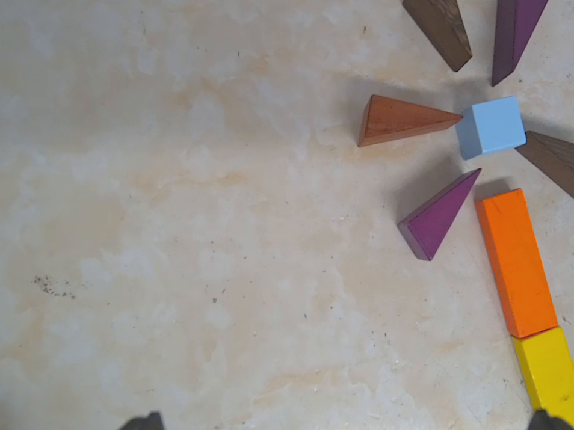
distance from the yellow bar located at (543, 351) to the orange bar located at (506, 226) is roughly 7.9 cm
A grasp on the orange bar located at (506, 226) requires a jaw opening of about 3.3 cm.
